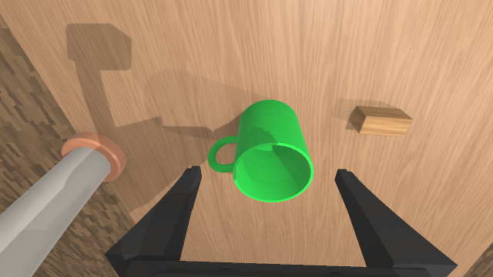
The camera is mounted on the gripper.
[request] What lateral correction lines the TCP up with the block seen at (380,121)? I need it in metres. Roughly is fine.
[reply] right 0.15 m
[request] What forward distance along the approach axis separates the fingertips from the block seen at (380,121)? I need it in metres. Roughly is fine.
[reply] 0.15 m
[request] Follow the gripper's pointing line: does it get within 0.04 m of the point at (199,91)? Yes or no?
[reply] no
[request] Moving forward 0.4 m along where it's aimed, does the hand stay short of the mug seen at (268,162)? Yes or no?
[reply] no
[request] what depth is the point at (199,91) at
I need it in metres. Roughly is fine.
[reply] 0.30 m
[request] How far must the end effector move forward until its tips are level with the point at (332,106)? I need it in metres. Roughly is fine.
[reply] 0.18 m
